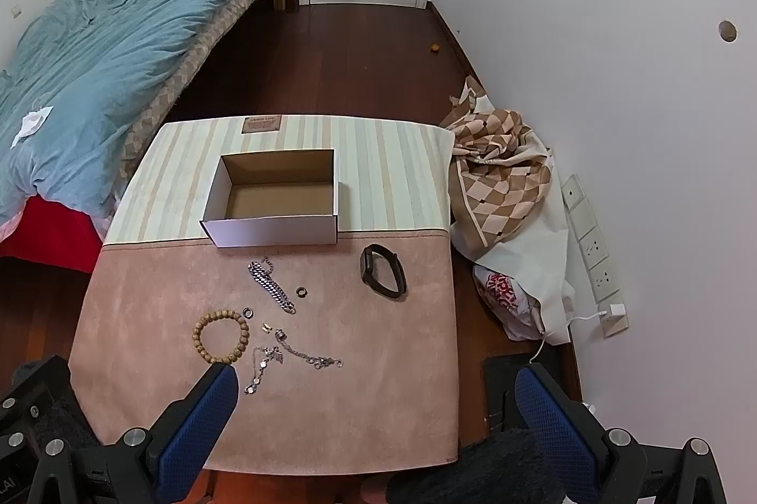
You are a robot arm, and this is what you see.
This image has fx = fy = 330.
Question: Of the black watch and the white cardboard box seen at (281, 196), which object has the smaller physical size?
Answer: The black watch.

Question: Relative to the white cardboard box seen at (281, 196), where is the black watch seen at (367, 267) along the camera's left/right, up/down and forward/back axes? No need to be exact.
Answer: Right: 5 in / down: 4 in / back: 2 in.

